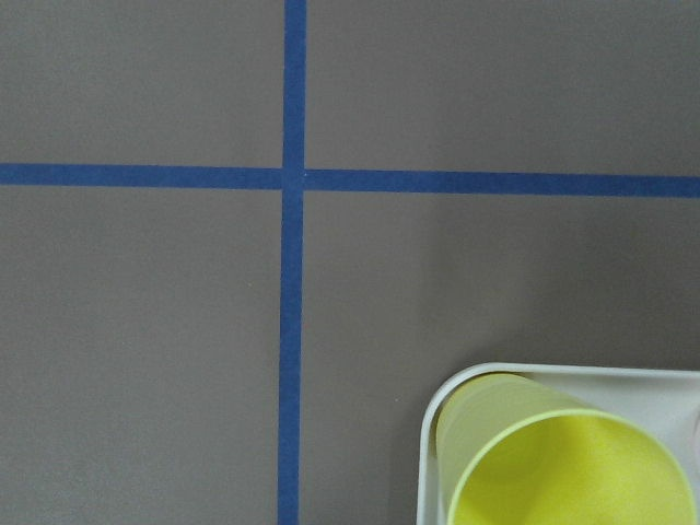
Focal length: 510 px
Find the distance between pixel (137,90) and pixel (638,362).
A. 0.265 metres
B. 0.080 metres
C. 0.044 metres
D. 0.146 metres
A
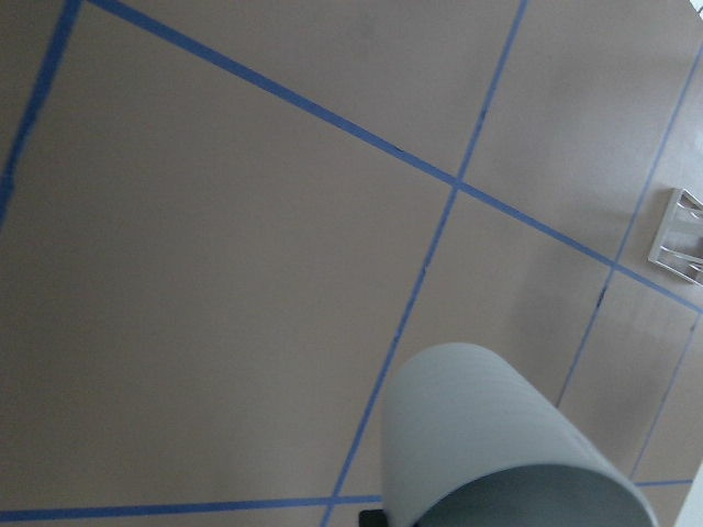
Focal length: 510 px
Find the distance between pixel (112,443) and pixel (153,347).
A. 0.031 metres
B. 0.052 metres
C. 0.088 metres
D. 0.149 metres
C
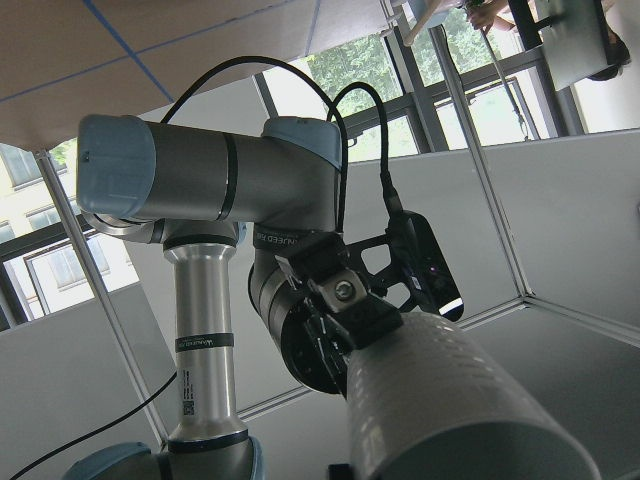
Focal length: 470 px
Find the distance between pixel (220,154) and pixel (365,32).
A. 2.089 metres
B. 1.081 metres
B
